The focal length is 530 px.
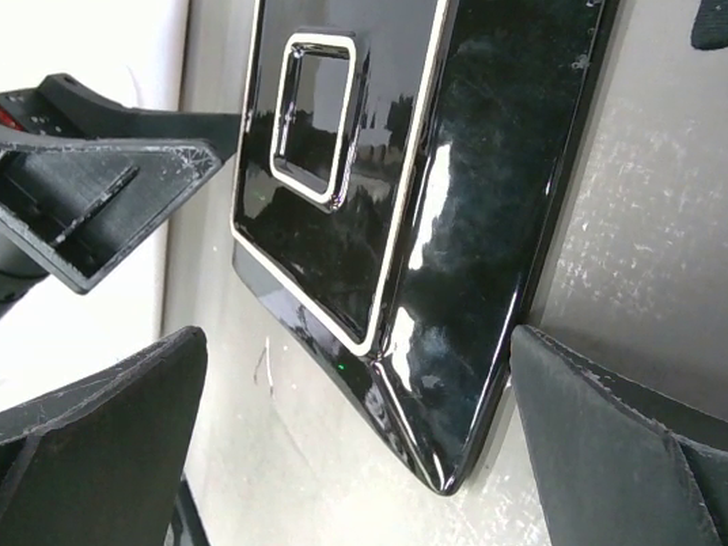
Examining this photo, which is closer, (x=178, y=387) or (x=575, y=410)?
(x=575, y=410)

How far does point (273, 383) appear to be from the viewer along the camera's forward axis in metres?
0.311

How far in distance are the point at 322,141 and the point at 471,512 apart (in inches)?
5.88

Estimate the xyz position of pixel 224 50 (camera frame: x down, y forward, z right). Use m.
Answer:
(-0.153, 0.362, -0.095)

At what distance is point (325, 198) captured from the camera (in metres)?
0.221

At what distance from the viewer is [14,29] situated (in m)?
0.347

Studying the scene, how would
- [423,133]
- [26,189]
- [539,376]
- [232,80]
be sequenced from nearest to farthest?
1. [539,376]
2. [423,133]
3. [26,189]
4. [232,80]

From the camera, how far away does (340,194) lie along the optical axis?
8.39 inches

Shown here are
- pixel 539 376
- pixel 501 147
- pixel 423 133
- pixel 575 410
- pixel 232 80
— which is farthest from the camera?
pixel 232 80

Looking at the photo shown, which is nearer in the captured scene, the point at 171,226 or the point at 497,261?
the point at 497,261

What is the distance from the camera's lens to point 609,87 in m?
0.127

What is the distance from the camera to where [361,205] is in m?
0.202

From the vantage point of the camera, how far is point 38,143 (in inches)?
8.81

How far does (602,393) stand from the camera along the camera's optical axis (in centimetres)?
9.5

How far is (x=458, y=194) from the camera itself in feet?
0.538

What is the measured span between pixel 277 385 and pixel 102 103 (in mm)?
196

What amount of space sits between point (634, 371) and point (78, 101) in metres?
0.323

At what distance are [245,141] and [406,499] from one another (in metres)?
0.189

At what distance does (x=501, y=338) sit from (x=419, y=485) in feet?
0.251

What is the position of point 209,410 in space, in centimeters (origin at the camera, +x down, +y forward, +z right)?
(10.9, 42.3, -12.2)

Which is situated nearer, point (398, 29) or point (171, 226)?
point (398, 29)

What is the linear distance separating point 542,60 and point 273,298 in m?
0.195

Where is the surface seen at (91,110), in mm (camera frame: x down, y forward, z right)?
(-96, 312, -161)
